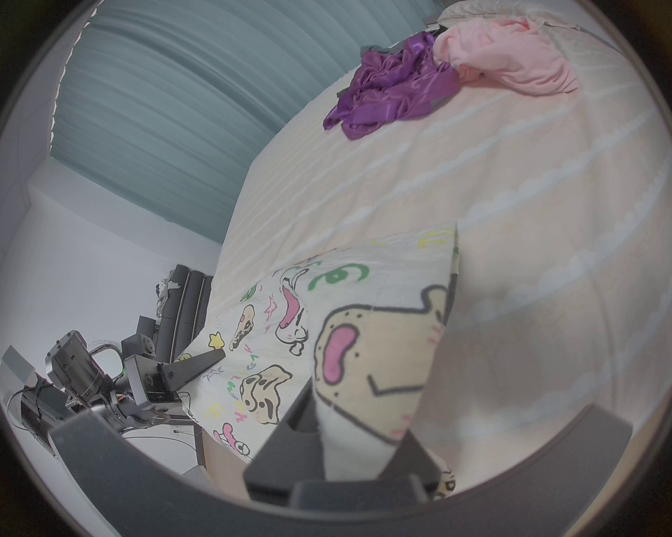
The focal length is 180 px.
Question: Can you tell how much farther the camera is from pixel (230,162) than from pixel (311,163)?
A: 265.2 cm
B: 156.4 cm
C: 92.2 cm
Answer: C

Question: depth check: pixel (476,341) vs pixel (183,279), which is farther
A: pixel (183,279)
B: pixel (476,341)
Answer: A

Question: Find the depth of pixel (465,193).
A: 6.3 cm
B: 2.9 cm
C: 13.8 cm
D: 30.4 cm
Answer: C

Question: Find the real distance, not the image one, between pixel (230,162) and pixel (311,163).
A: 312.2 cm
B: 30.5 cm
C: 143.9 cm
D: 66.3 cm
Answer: C

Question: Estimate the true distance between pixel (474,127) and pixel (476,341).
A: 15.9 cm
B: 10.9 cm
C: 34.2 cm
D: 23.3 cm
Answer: D

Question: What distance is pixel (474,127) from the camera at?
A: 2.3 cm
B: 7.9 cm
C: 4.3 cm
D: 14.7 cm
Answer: D

